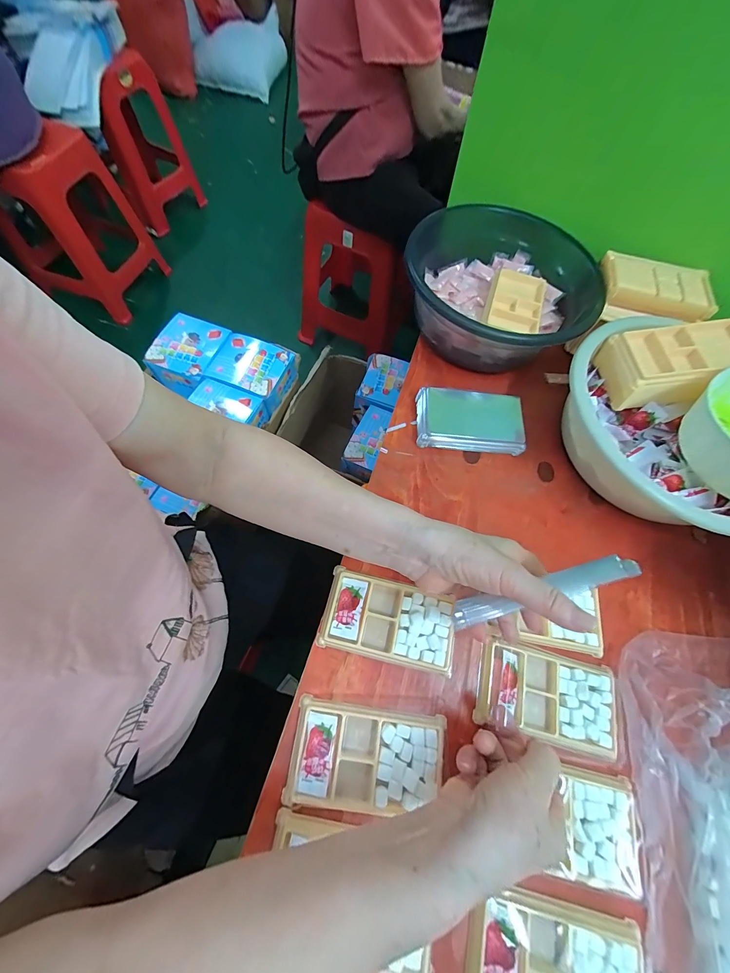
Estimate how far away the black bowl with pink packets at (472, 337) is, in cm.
48.0
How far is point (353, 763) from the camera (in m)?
0.294
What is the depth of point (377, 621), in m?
0.337
